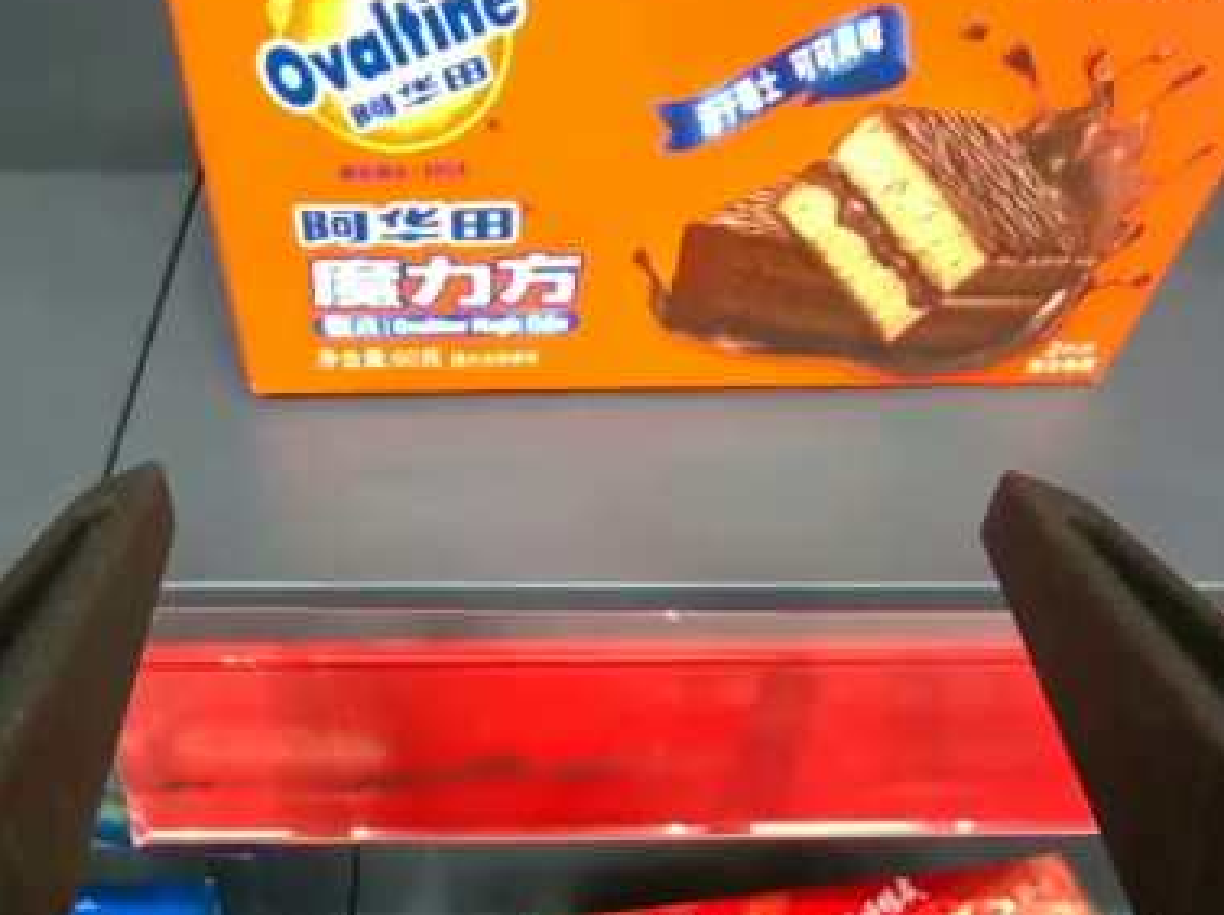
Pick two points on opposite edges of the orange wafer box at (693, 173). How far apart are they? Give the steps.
Real span: about 18.0 cm
Edges: (206, 173), (1222, 173)
Span in the image = 1222 - 206 = 1016 px
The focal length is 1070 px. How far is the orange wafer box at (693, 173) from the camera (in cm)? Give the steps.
Depth = focal length * real span / span in the image = 1070 * 18.0 / 1016 = 19.0 cm
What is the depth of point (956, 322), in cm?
21.5
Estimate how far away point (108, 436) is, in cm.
21.8
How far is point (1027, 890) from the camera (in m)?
0.467
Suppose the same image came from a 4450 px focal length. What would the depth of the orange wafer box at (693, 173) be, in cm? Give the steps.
Depth = focal length * real span / span in the image = 4450 * 18.0 / 1016 = 78.8 cm
